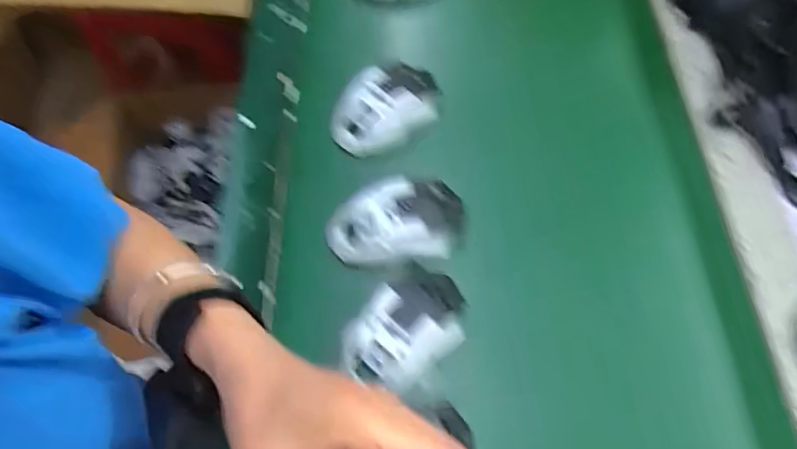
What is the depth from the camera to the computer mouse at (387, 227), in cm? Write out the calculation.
Edges: (325, 228), (464, 212)
Real size across the line of sight ~ 11.9 cm
Size in pixels = sqrt((464 - 325)**2 + (228 - 212)**2) = 140 px
Focal length ~ 540 px
Depth = focal length * real size / size in pixels = 540 * 11.9 / 140 = 45.9 cm
